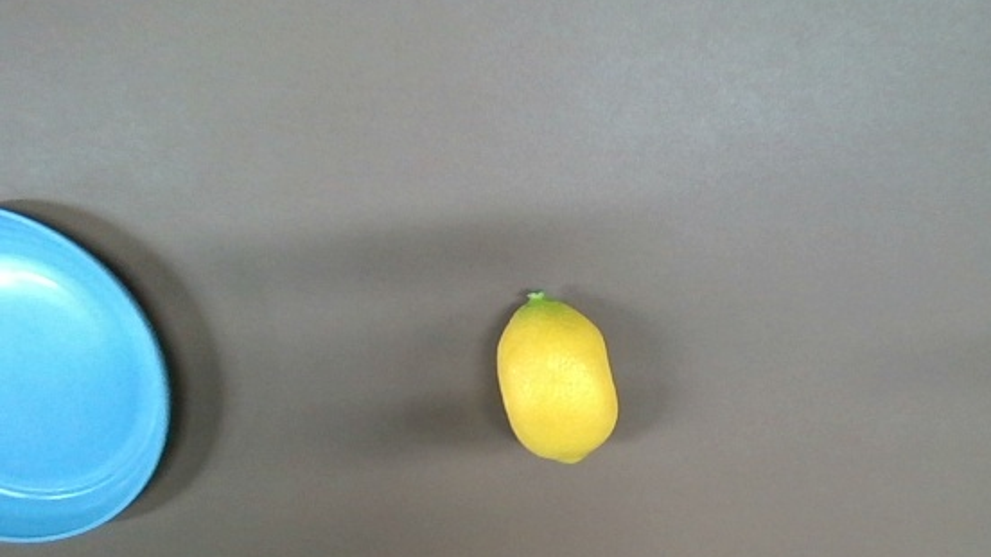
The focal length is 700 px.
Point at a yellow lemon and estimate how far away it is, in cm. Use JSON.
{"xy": [559, 380], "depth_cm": 34.1}
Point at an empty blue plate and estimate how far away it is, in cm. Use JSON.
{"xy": [74, 385], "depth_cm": 39.8}
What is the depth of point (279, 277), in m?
0.389
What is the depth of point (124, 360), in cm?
39.3
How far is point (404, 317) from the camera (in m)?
0.394
